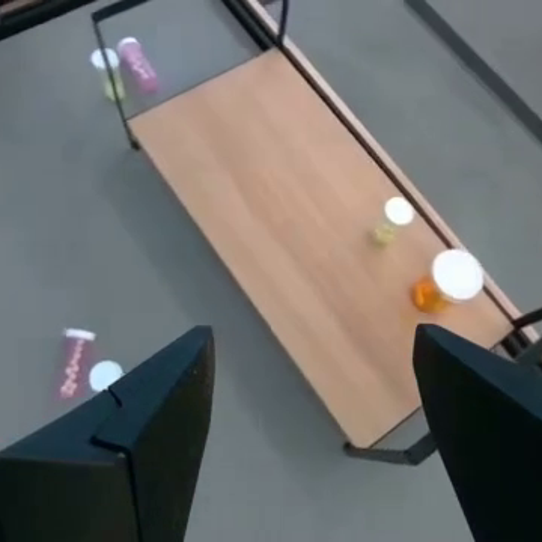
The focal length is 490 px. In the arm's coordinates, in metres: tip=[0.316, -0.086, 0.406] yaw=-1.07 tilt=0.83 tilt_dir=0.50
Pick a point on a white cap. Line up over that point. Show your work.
White cap: at (458, 271)
Spot straight below the gripper: (292, 479)
Offset right in the picture ≈ 0.139 m
Offset up in the picture ≈ 0.154 m
Picture right, in the arm's axes = (cos(yaw), sin(yaw)) = (cos(-1.07), sin(-1.07)) = (0.480, -0.877)
Picture up, in the arm's axes = (-sin(yaw), cos(yaw)) = (0.877, 0.480)
Move = offset right × picture right + offset up × picture up = 0.139 × (0.480, -0.877) + 0.154 × (0.877, 0.480) = (0.202, -0.048) m
New position = tip + move = (0.316, -0.086) + (0.202, -0.048) = (0.518, -0.134) m
Distance to move = √(0.202² + (-0.048)²) = 0.208 m
Lined up to begin with (within 0.02 m)? 0.208 ≥ 0.02, so no
